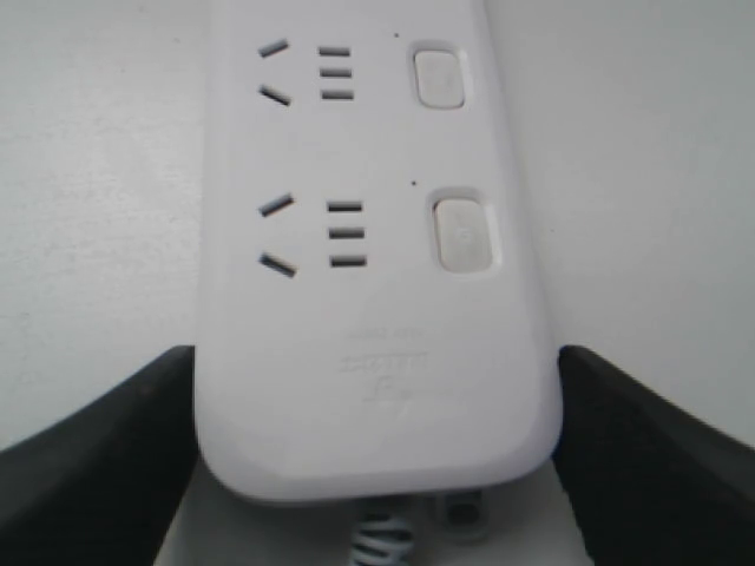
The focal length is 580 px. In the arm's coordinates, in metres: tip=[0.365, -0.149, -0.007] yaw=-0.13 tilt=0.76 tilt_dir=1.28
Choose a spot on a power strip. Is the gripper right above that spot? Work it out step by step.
Power strip: at (355, 355)
Where the gripper would land: (383, 411)
Error right in the picture ~ -0.007 m
Error up in the picture ~ 0.009 m
Picture right, in the arm's axes = (cos(yaw), sin(yaw)) = (cos(-0.13), sin(-0.13)) = (0.992, -0.130)
Picture up, in the arm's axes = (-sin(yaw), cos(yaw)) = (0.130, 0.992)
Move = error right * picture right + error up * picture up = -0.007 * (0.992, -0.130) + 0.009 * (0.130, 0.992) = (-0.006, 0.010) m
New position = tip + move = (0.365, -0.149) + (-0.006, 0.010) = (0.359, -0.139) m
Distance to move = sqrt((-0.006)**2 + 0.010**2) = 0.012 m
Lined up (within 0.02 m)? 0.012 < 0.02, so yes
